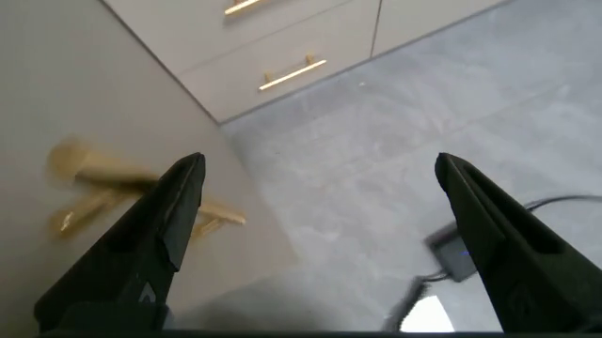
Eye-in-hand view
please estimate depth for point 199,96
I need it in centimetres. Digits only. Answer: 62.0
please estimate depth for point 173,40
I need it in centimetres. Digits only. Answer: 47.0
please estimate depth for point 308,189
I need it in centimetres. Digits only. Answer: 79.2
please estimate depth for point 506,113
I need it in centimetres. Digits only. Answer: 77.7
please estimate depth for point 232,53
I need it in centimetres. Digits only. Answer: 54.5
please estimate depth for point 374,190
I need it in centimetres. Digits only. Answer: 77.1
